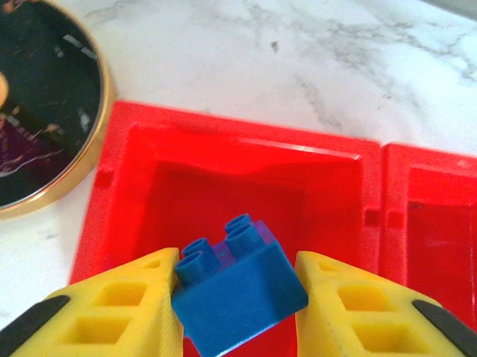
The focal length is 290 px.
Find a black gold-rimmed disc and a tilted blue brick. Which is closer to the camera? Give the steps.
Black gold-rimmed disc: at (37, 104), depth ≈ 18.0 cm
Tilted blue brick: at (237, 285), depth ≈ 7.6 cm
Compare the depths: 7.6 < 18.0
Closer to the camera: tilted blue brick
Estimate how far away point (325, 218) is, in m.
0.161
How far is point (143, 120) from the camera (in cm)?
12.2
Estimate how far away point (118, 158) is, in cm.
11.8
